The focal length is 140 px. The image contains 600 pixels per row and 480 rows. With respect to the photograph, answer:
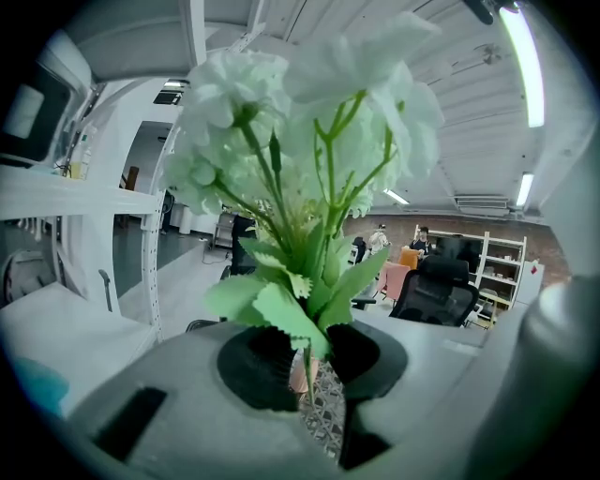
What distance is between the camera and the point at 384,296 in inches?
106.54

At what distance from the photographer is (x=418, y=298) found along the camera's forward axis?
734mm

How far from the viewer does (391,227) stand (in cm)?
448.7

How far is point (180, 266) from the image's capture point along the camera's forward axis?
62.55 inches

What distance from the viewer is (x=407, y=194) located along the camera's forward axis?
3.563 m

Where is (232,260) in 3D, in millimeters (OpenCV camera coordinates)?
(-516, 168, 970)

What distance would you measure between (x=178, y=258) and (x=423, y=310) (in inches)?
103.17

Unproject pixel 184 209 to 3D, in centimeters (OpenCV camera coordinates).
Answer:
(-292.4, -68.7, 284.3)

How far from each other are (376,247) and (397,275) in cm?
185.6

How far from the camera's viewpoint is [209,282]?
1.753 meters

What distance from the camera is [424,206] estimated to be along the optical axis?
12.201ft

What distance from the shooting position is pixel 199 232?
3.300 m

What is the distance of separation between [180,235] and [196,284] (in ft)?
6.133

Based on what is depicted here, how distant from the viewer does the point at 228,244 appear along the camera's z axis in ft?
11.676

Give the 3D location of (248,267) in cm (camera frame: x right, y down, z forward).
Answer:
(-41.0, 22.9, 101.6)

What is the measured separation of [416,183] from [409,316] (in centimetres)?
357.0
